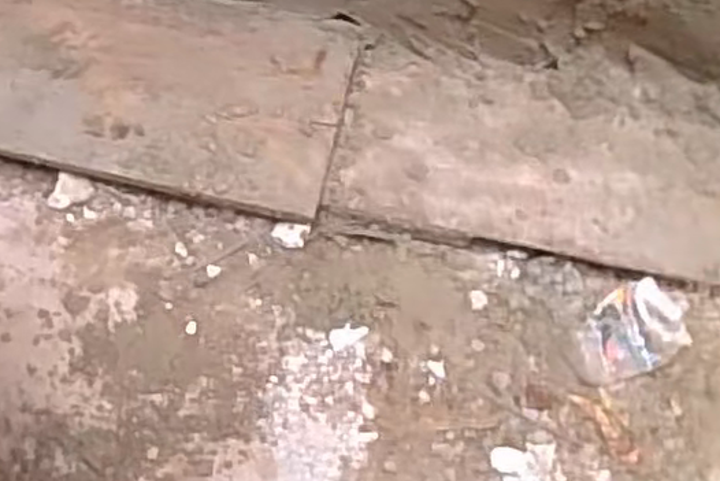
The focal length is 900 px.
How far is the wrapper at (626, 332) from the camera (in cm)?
113.4
